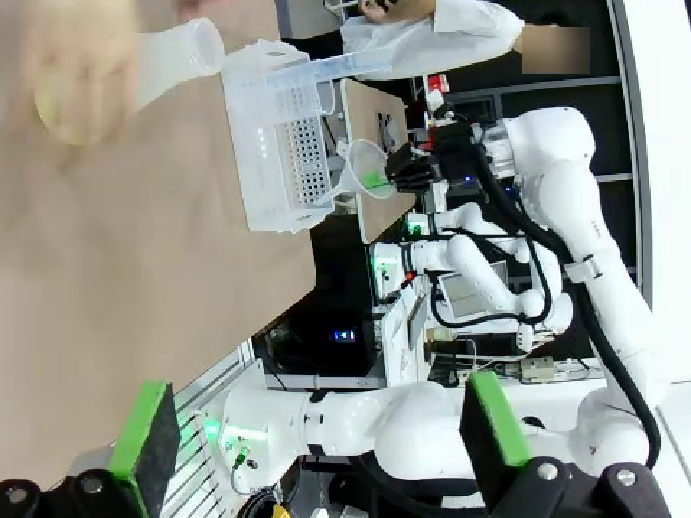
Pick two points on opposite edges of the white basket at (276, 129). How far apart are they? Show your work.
True span ≈ 28.6 cm
Opposite edges: (262, 40), (294, 231)
Apparent span = √((294 − 262)² + (231 − 40)²) = 194 px
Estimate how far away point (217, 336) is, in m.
0.67
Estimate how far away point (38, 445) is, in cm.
37.7
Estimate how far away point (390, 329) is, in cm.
197.3
